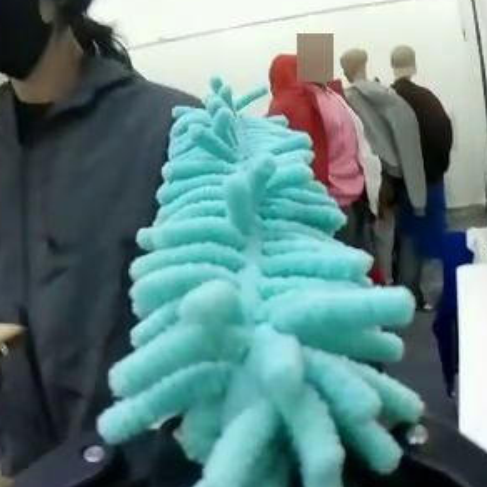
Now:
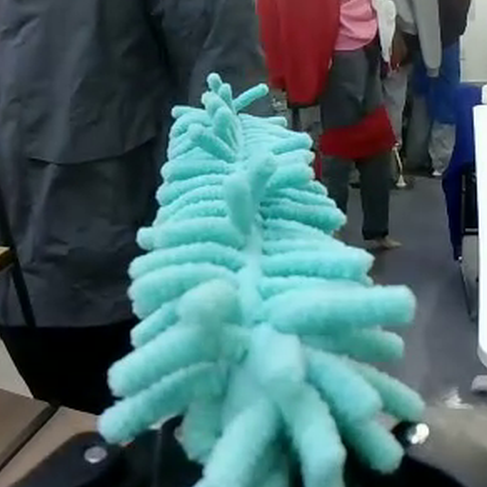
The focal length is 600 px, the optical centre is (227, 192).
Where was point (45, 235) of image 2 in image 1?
hidden
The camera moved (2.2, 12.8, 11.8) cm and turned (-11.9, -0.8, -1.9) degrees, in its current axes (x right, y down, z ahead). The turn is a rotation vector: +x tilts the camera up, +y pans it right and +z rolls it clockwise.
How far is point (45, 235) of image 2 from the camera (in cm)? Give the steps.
Same point in image 1: hidden, so can't triangulate
Depth ~ 64.9 cm
